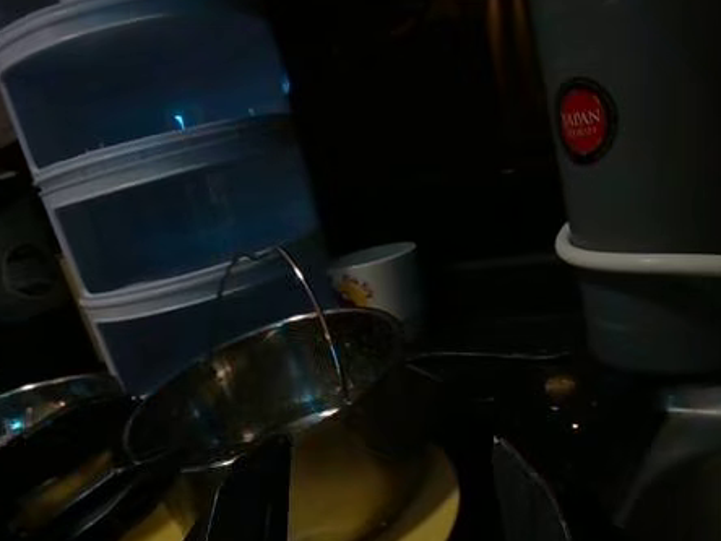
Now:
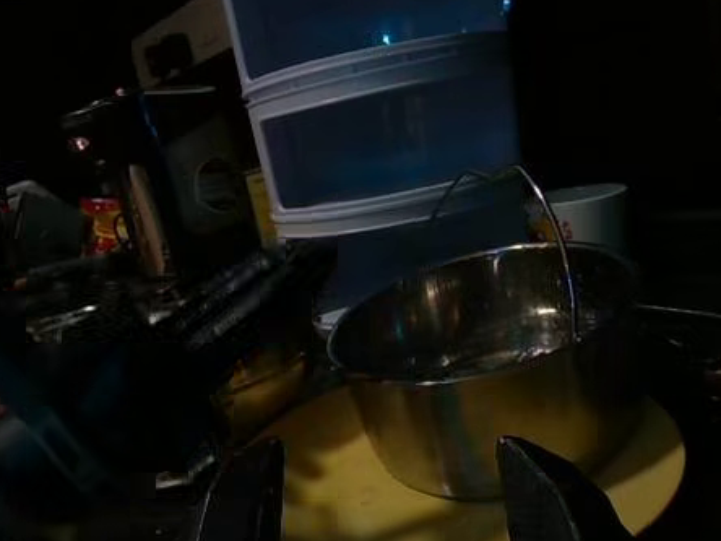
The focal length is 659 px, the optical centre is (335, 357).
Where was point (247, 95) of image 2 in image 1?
[38, 183]
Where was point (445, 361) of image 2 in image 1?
[248, 435]
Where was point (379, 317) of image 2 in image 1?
[179, 399]
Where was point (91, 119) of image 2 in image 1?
out of view
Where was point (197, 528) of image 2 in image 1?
on the gripper
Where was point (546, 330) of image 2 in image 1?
[334, 392]
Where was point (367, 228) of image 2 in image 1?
[176, 306]
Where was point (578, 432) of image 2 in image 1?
[368, 489]
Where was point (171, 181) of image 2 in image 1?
out of view
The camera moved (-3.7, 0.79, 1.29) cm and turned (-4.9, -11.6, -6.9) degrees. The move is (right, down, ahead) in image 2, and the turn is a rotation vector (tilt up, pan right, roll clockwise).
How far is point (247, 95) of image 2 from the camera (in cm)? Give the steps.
Match in image 1: (38, 183)
Lens distortion: small
Corrected for the turn = (38, 183) rotated by (4.9, 11.6, 6.9) degrees = (206, 109)
Parallax in x = 206 - 247 = -41 px
Pixels from centre = 206 - 335 = -129 px
Depth = (focal length * move right - pixels from centre * move ahead) / parallax = (659 * (-3.7) - (-129) * 1.29) / (-41) = (-2438.3 - (-166.41)) / (-41) = -2271.89 / (-41) = 55.4 cm
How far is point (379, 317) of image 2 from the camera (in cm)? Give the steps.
Match in image 1: (179, 399)
Lens distortion: small
Corrected for the turn = (179, 399) rotated by (4.9, 11.6, 6.9) degrees = (315, 332)
Parallax in x = 315 - 379 = -64 px
Pixels from centre = 315 - 335 = -20 px
Depth = (focal length * move right - pixels from centre * move ahead) / parallax = (659 * (-3.7) - (-20) * 1.29) / (-64) = (-2438.3 - (-25.8)) / (-64) = -2412.5 / (-64) = 37.7 cm
